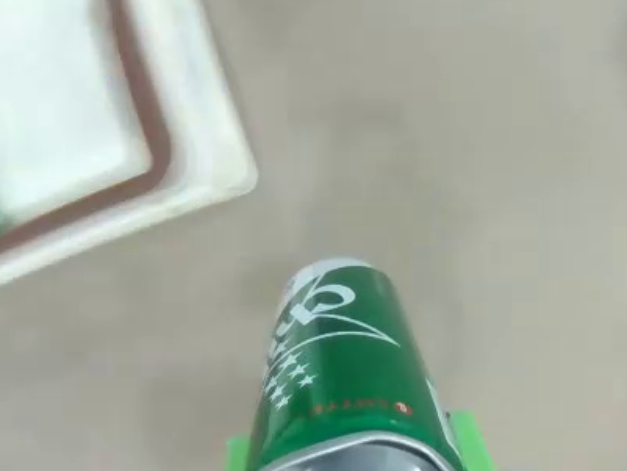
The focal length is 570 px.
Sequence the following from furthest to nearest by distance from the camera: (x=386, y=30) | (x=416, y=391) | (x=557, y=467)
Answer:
(x=557, y=467) → (x=386, y=30) → (x=416, y=391)

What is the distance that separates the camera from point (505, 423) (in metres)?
0.42

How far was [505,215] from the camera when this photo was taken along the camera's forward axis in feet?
1.33

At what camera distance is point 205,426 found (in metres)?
0.43

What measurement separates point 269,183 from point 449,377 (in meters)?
0.20

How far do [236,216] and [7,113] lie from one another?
21.0cm

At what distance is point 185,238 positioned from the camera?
1.362ft

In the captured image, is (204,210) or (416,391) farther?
(204,210)

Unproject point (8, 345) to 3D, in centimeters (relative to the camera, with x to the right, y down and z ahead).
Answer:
(-26.2, 8.8, 43.1)

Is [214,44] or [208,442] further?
[208,442]

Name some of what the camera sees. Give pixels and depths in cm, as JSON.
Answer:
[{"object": "green can", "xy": [343, 357], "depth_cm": 13.0}]

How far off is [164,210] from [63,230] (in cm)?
8.9

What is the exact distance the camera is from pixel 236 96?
0.40 m

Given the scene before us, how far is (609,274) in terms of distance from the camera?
1.339 feet

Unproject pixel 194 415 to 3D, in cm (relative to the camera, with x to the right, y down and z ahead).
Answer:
(-9.7, 14.3, 43.2)

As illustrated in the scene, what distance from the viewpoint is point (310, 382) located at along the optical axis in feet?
0.40

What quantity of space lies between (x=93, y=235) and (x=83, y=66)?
0.426 feet

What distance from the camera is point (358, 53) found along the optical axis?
1.294 ft
